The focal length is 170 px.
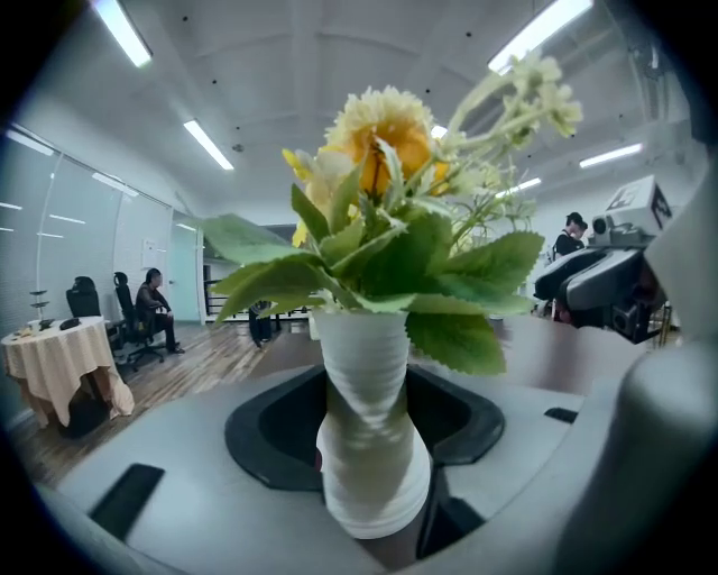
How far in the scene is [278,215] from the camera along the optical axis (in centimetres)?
324.5

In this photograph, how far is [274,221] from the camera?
10.600 ft

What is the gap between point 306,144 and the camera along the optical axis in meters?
2.581

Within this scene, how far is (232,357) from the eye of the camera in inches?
69.29

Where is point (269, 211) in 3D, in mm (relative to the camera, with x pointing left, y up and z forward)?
(2052, 1614, 3193)

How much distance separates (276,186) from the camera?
3129 millimetres

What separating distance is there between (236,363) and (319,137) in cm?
383.2

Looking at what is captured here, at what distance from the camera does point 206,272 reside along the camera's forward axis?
3.176 m

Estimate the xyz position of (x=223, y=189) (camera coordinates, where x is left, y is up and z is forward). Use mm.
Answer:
(3125, 2157, 2799)

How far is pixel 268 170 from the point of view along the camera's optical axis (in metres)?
2.973

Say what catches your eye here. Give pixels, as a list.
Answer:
- white ribbed vase (369,449)

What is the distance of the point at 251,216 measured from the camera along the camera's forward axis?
121.84 inches

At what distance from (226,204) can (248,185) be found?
655 mm
